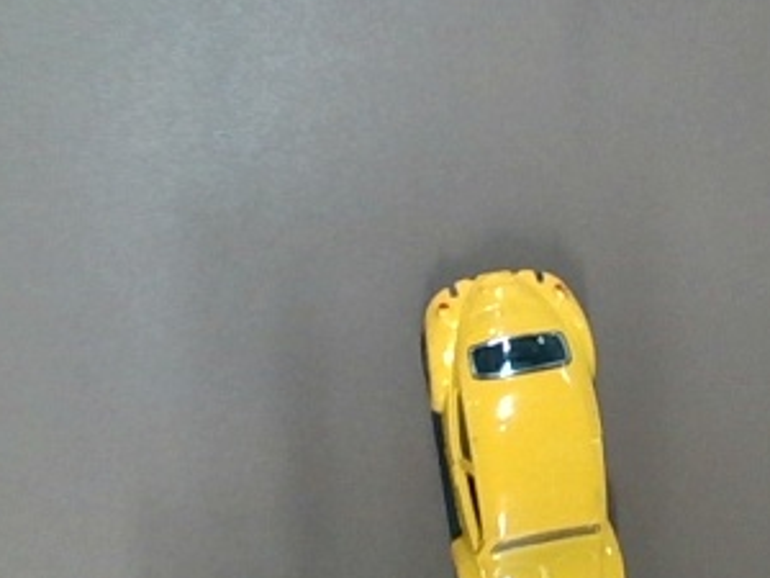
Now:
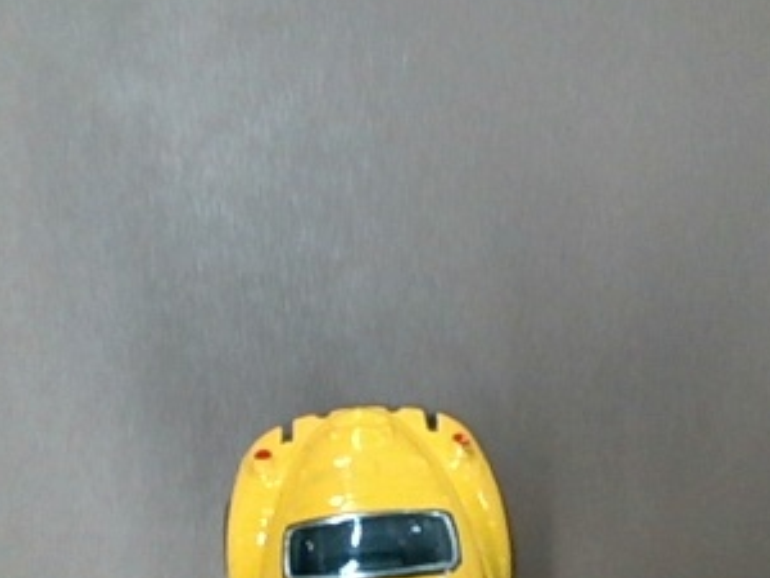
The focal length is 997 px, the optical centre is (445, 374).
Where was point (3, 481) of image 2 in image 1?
out of view
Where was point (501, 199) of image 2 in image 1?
out of view
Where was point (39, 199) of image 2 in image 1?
out of view
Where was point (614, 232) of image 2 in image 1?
out of view
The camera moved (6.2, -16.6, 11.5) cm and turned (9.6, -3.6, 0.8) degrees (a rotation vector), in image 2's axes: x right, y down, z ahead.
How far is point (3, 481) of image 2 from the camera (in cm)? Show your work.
In image 1: out of view, so can't triangulate
Estimated depth ≈ 17.4 cm
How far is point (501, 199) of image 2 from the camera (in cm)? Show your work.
In image 1: out of view, so can't triangulate
Estimated depth ≈ 17.9 cm
